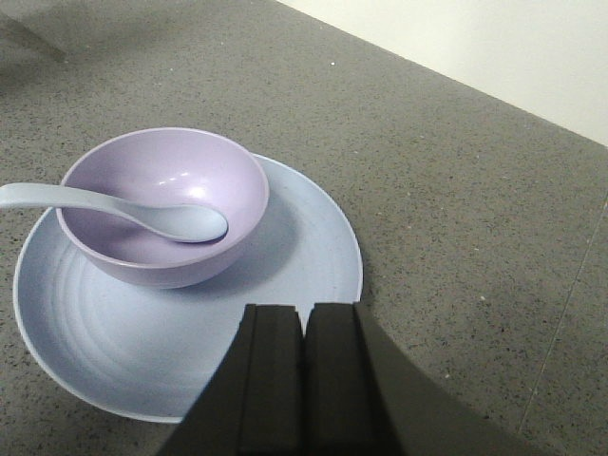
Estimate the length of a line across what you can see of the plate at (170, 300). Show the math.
Actual size ≈ 21.0 cm
Endpoints: (24, 338), (359, 252)
Size in the image = √((359 − 24)² + (338 − 252)²) = 346 px
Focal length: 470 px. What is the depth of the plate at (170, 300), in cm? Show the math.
Distance from the camera = focal length × actual size ÷ size in the image = 470 × 21.0 ÷ 346 = 28.5 cm
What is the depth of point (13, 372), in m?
0.268
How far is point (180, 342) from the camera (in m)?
0.294
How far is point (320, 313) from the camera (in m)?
0.107
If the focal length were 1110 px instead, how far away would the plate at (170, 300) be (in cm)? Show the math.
Distance from the camera = focal length × actual size ÷ size in the image = 1110 × 21.0 ÷ 346 = 67.4 cm
